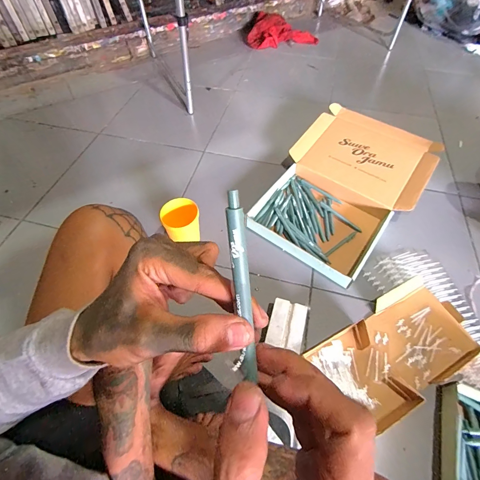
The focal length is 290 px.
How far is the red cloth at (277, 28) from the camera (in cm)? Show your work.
Edge pixels: (246, 44), (317, 38)
Actual size ≈ 37.5 cm
Size in the image = √((317 - 246)² + (44 - 38)²) = 71 px
Depth = focal length · actual size / size in the image = 290 · 37.5 / 71 = 153.2 cm
